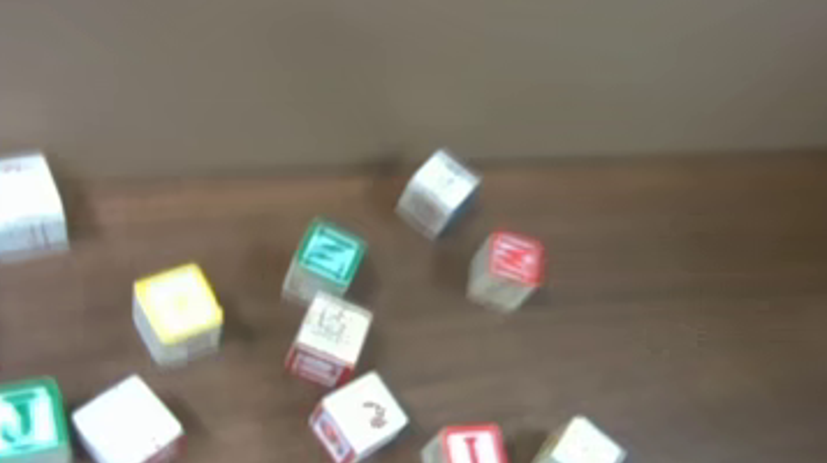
[request] Looking from the camera, should the label 'the red-framed cube at pixel (466, 461) is on the right of the yellow cube at pixel (177, 311)' be rejected?
[reply] No.
[request] After a 90-degree clockwise rotation of the image, is the yellow cube at pixel (177, 311) positioned above or below the red-framed cube at pixel (466, 461)?
[reply] Above.
[request] If a grasp were aimed at the exact centre of this view, on which side of the gripper would the pale cube at pixel (580, 459) be, left or right?
[reply] Right.
[request] If the gripper ignored the item closer to the image's bottom edge, which of the red-framed cube at pixel (466, 461) or the yellow cube at pixel (177, 311) would it pick?
[reply] The yellow cube.
[request] Scanning sideways across the image, starting from which edge, right or left, would the pale cube at pixel (580, 459) turn up sooner?
[reply] Right.
[request] If you convert top-origin pixel y to y-up coordinates using y' = height - y, which has the larger y', the yellow cube at pixel (177, 311) or the red-framed cube at pixel (466, 461)?
[reply] The yellow cube.
